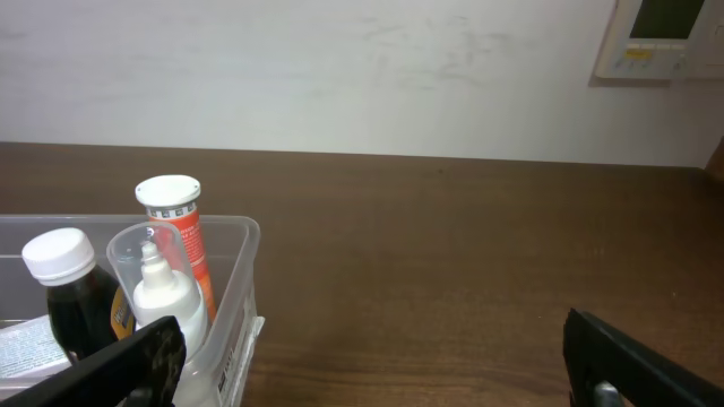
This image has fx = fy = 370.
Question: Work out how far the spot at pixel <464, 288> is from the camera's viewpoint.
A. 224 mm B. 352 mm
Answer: B. 352 mm

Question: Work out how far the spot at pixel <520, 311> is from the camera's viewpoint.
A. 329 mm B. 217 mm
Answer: A. 329 mm

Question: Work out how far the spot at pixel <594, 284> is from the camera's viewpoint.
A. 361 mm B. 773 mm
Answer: A. 361 mm

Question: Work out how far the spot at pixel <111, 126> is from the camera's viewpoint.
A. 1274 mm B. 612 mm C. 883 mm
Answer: B. 612 mm

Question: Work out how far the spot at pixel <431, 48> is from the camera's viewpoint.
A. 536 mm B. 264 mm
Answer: A. 536 mm

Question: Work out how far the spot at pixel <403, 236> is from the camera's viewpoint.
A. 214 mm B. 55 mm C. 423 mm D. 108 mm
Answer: C. 423 mm

